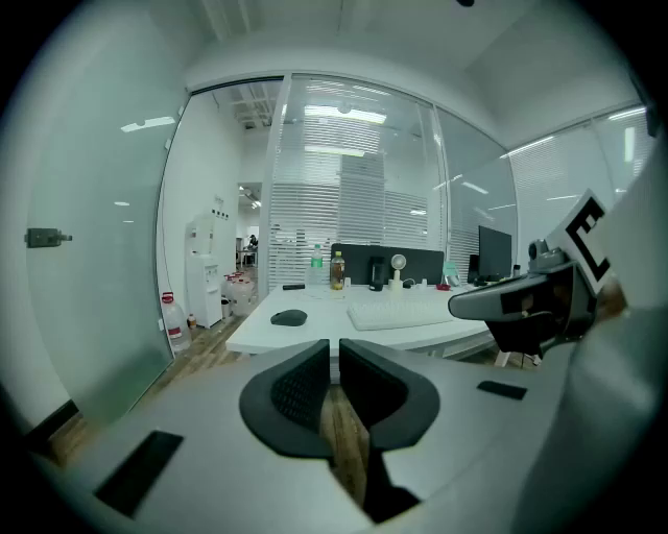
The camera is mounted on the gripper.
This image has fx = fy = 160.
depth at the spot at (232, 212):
242 cm
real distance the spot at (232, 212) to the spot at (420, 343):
307 cm
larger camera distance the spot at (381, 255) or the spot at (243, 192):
the spot at (243, 192)
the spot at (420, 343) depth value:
35 cm
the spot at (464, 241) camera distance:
103 cm
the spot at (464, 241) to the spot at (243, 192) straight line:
389 cm
